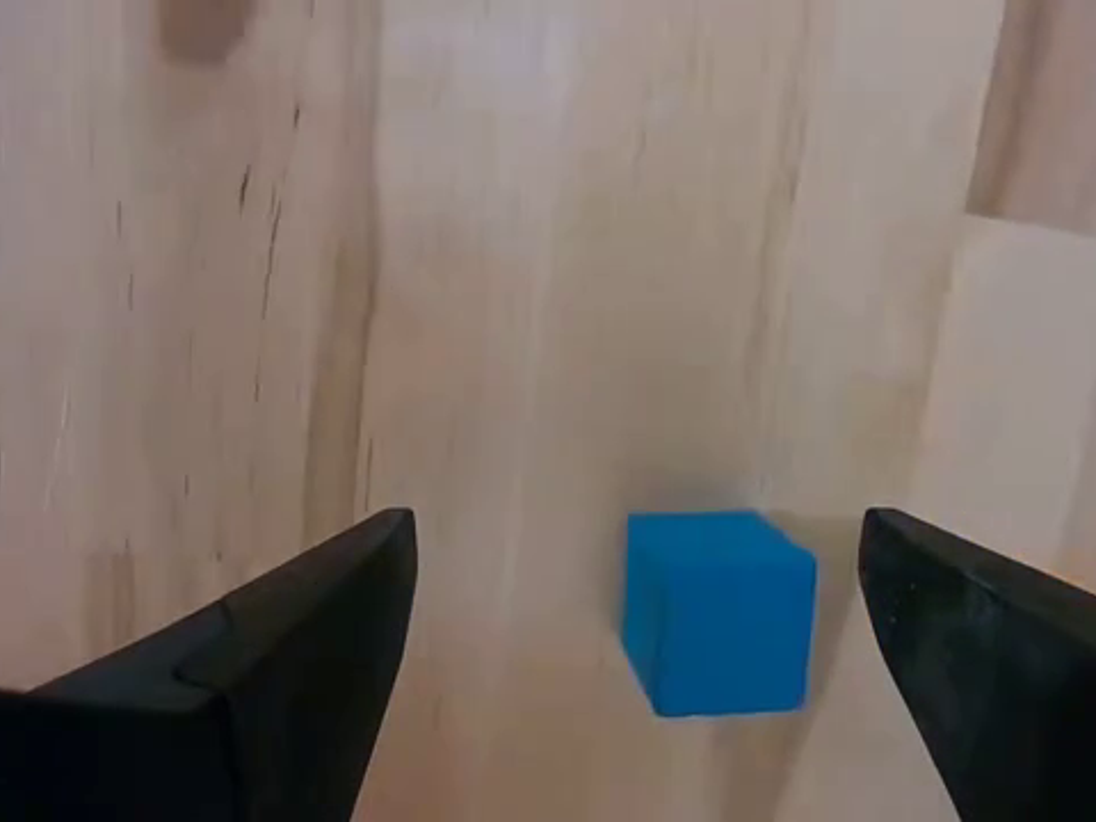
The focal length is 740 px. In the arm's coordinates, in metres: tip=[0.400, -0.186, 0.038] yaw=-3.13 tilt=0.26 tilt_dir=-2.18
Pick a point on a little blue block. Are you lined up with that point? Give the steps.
Little blue block: pixel (722, 578)
Spot straight below the gripper: (592, 478)
Offset right in the picture ≈ 0.019 m
Offset up in the picture ≈ -0.013 m
Picture right, in the arm's axes = (cos(yaw), sin(yaw)) = (cos(-3.13), sin(-3.13)) = (-1.000, -0.012)
Picture up, in the arm's axes = (-sin(yaw), cos(yaw)) = (0.012, -1.000)
Move = offset right * picture right + offset up * picture up = 0.019 * (-1.000, -0.012) + (-0.013) * (0.012, -1.000) = (-0.019, 0.013) m
Goal = tip + move = (0.400, -0.186) + (-0.019, 0.013) = (0.381, -0.173) m
Distance to move = sqrt((-0.019)^2 + 0.013^2) = 0.023 m
Lined up (within 0.02 m)? 0.023 >= 0.02, so no
